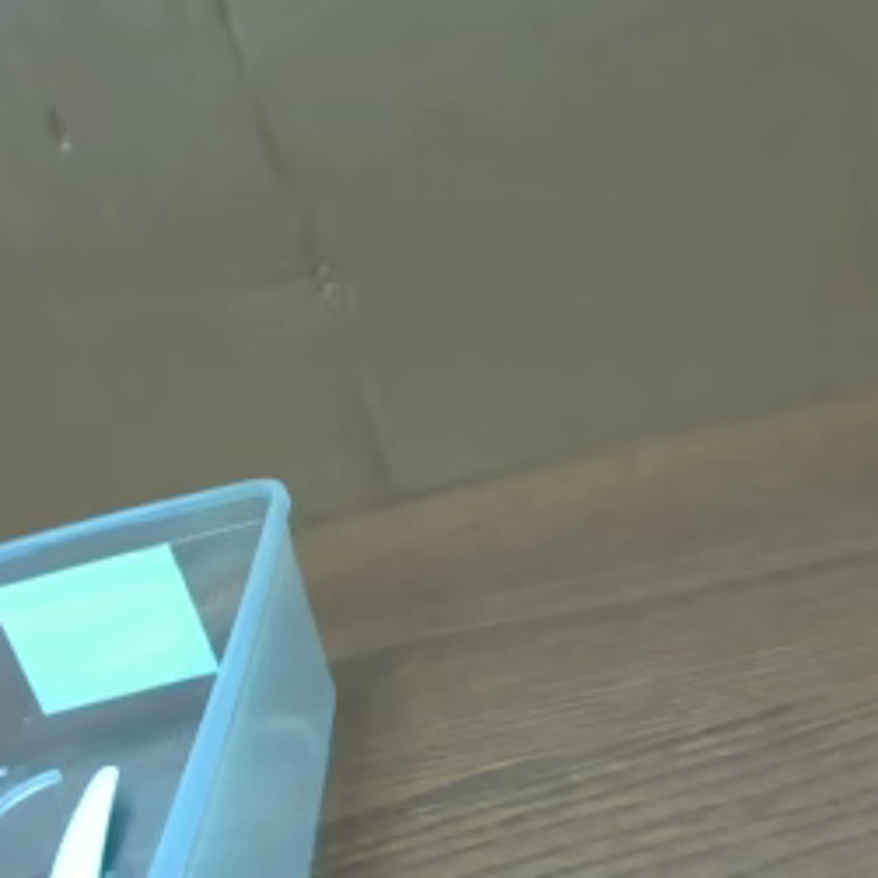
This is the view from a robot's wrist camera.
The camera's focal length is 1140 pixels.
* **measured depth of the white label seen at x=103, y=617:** 47.2cm
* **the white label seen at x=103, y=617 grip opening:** 8.0cm
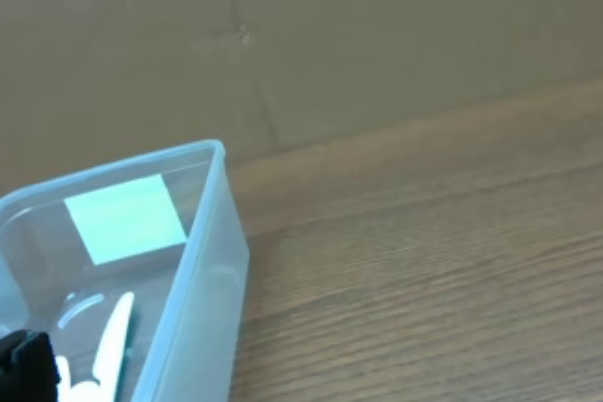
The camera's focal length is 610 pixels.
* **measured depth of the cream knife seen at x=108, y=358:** 40.7cm
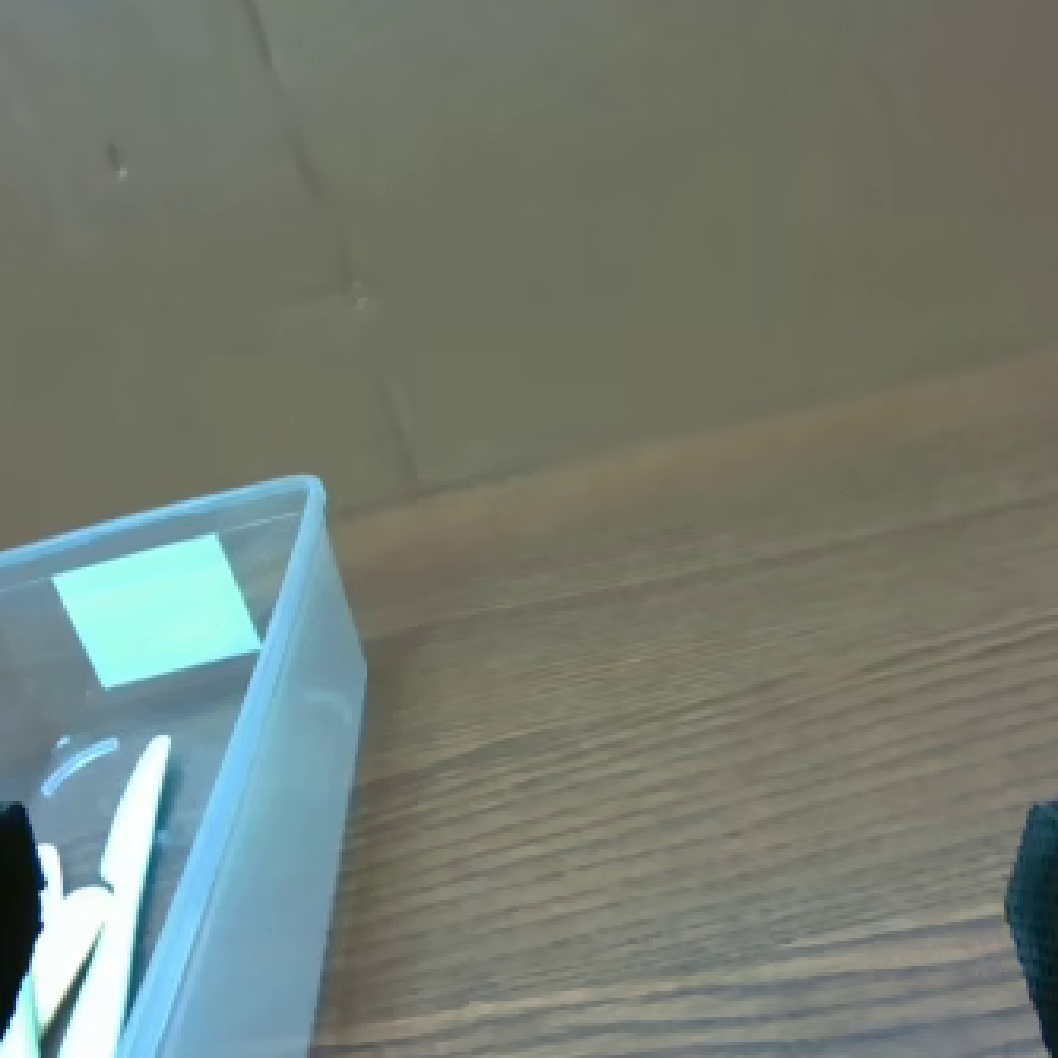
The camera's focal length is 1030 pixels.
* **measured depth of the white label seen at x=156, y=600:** 47.2cm
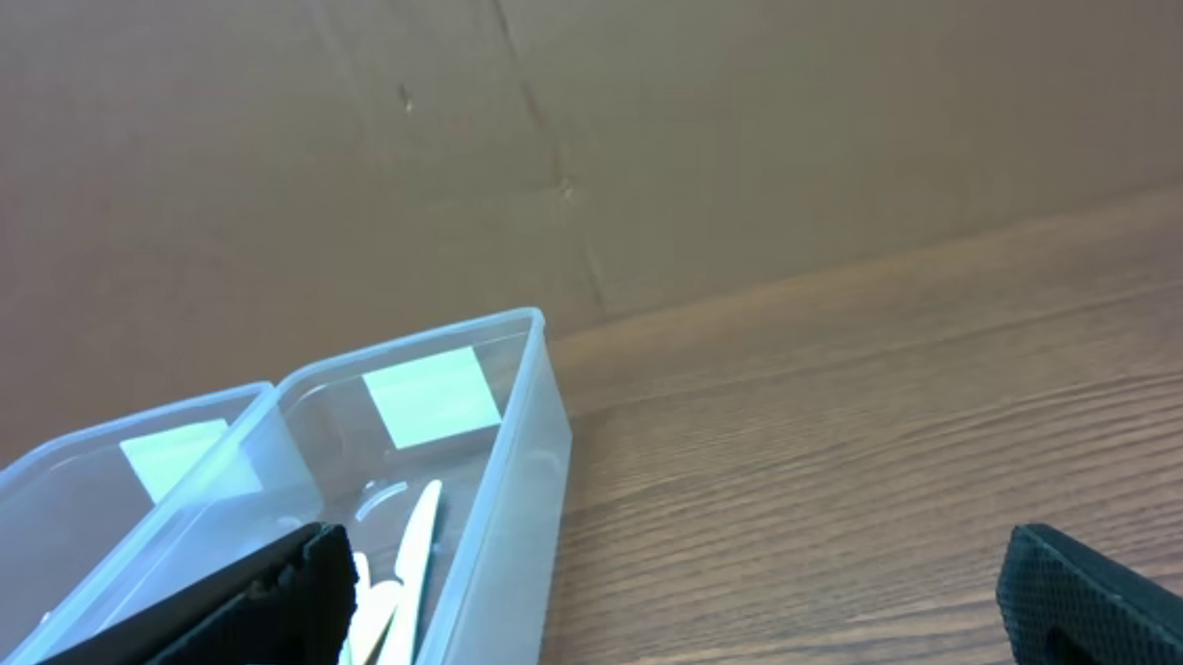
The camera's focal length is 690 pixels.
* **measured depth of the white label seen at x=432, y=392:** 47.3cm
